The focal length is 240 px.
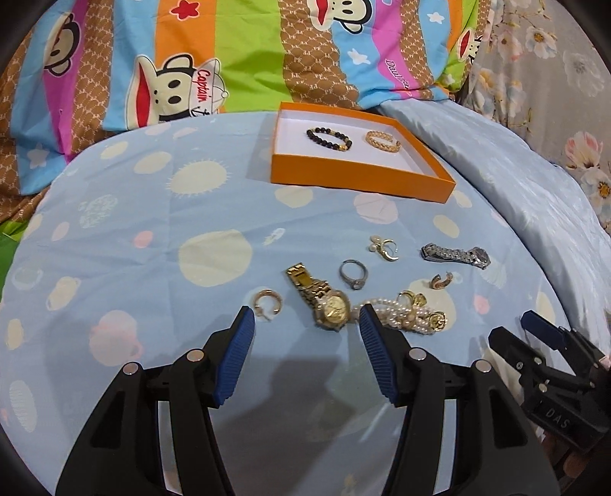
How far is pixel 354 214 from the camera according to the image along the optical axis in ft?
0.67

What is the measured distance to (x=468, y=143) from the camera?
14.17 inches

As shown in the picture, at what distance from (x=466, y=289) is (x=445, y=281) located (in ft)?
0.09

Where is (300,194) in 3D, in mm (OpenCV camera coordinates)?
(-4, -49, 212)

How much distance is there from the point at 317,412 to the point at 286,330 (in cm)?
5.2

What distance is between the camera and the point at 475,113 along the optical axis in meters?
0.63

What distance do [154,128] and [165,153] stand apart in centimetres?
11.8

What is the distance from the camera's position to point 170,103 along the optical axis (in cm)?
32.3

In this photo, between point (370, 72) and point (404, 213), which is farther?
point (370, 72)

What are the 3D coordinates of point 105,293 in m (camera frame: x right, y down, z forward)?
(-0.144, 0.033, 0.122)

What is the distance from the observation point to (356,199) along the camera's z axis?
0.722ft

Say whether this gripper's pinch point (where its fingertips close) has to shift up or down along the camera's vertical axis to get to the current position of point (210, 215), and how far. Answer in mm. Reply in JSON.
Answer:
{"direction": "up", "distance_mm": 61}

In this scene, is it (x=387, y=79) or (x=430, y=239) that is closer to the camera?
(x=430, y=239)

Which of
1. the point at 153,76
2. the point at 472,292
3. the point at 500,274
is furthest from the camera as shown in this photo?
the point at 153,76

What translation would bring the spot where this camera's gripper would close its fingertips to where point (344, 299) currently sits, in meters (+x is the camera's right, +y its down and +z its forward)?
(0.024, -0.004, 0.007)

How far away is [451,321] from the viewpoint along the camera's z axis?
0.14 metres

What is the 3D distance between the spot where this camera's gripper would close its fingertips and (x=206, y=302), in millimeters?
62

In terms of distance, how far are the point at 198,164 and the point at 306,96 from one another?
12.80 inches

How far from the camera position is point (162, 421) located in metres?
0.08

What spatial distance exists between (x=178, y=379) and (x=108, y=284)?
12.5 centimetres

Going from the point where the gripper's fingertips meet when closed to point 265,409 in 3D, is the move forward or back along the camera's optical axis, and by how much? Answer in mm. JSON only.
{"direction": "back", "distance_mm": 30}

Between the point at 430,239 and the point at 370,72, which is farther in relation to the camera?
the point at 370,72

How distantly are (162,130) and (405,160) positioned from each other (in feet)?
1.23

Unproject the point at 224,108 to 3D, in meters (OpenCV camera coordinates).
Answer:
(-0.155, -0.269, 0.378)

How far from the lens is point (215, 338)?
0.285ft

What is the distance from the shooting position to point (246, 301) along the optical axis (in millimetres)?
140

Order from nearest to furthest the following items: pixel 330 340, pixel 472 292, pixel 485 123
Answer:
pixel 330 340
pixel 472 292
pixel 485 123
